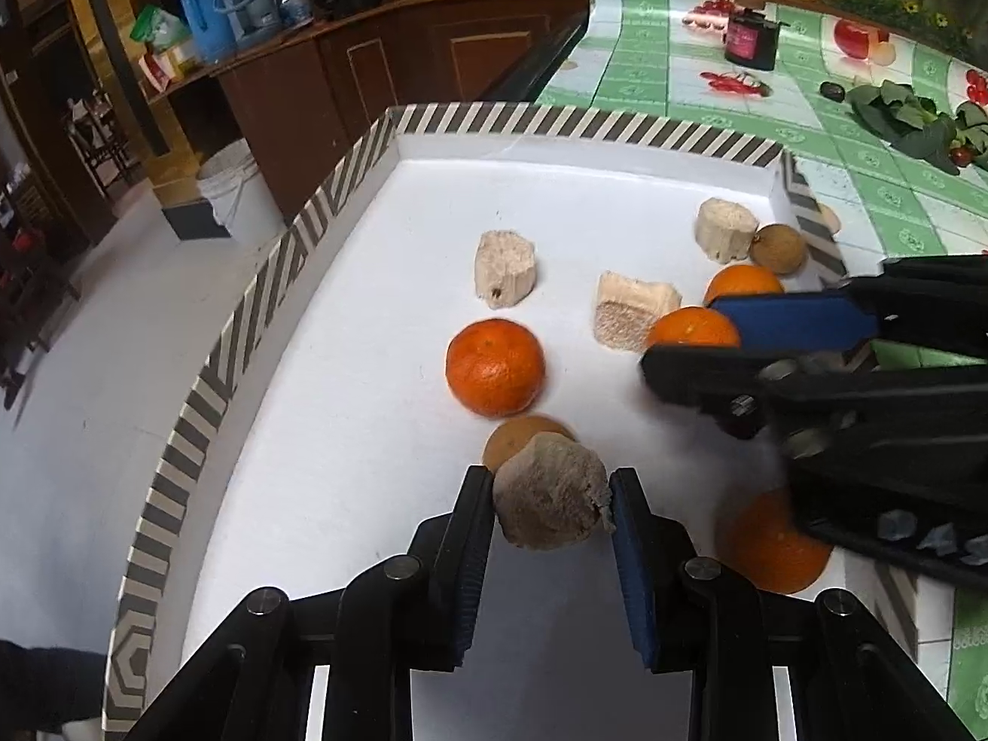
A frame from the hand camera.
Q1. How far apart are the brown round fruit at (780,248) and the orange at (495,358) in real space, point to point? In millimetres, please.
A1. about 136 millimetres

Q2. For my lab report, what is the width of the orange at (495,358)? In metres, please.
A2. about 0.031 metres

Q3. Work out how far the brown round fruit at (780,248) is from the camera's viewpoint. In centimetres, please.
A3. about 18.3 centimetres

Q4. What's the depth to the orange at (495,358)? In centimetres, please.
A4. about 14.0 centimetres

